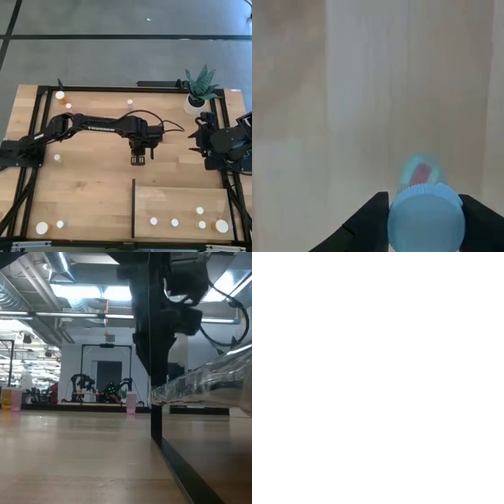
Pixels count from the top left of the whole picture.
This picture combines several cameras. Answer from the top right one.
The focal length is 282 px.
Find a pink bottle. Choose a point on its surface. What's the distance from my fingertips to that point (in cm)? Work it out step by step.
Where the fingertips would meet: pixel (427, 208), depth ≈ 11.0 cm
Pink bottle: pixel (424, 218), depth ≈ 8.9 cm
Ahead = object depth - fingertip depth = 8.9 - 11.0 = -2.1 cm
Right of the fingertips ≈ -0.3 cm
Down from the fingertips ≈ 0.0 cm
Distance = sqrt(ahead^2 + right^2 + down^2) = sqrt((-2.1)^2 + (-0.3)^2 + 0.0^2) = 2.1 cm
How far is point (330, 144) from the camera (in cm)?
16.8
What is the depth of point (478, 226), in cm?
8.0
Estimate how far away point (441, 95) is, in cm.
16.2
